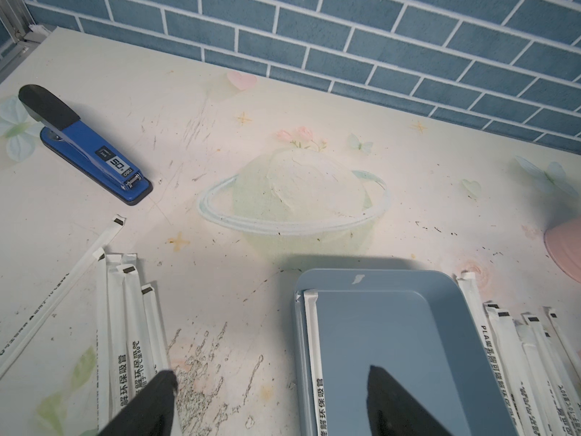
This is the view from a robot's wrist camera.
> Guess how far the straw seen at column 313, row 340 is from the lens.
0.24 metres
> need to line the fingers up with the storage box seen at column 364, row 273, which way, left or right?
right
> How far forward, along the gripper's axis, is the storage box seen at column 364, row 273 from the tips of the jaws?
0.15 metres
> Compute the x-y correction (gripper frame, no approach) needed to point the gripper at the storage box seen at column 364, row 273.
right by 0.10 metres, then down by 0.06 metres
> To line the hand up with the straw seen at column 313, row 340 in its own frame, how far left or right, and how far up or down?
right by 0.04 metres, then down by 0.11 metres
